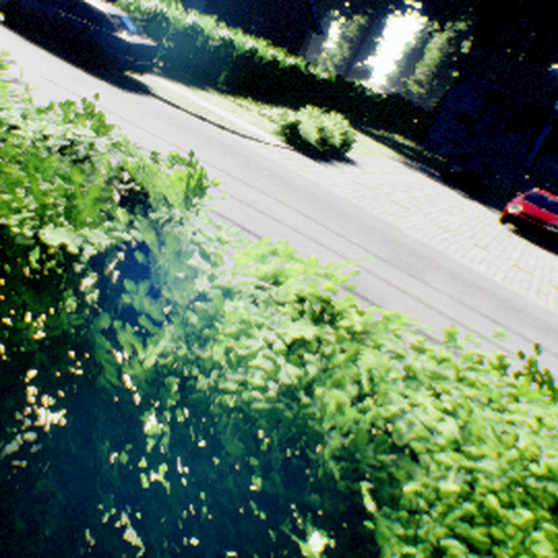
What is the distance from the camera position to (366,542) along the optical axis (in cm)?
201

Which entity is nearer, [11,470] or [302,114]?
[11,470]

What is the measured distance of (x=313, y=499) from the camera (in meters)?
2.01

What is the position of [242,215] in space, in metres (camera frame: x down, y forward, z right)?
(-1.00, 10.16, -0.59)

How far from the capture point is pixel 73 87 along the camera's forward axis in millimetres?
13048

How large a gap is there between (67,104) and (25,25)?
15883 mm

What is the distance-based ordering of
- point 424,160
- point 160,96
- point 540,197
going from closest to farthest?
point 160,96
point 540,197
point 424,160

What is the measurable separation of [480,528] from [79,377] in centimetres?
126

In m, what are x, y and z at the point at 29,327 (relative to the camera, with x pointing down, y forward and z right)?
(0.17, 2.42, -0.93)

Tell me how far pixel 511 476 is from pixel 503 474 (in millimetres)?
19

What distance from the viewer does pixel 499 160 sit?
117 ft

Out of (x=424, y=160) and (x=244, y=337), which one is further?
(x=424, y=160)

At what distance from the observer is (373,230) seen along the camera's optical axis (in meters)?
13.7

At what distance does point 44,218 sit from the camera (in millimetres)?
2340

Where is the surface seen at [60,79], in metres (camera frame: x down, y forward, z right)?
(-4.27, 13.27, -4.71)

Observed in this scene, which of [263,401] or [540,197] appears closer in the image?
[263,401]

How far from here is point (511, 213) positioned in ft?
80.2

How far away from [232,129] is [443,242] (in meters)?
5.82

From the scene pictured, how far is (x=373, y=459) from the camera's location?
211 centimetres

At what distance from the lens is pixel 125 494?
7.73ft

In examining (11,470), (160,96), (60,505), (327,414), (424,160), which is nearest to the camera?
(327,414)

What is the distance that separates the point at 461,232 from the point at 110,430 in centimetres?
1775

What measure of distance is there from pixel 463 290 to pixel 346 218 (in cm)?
254
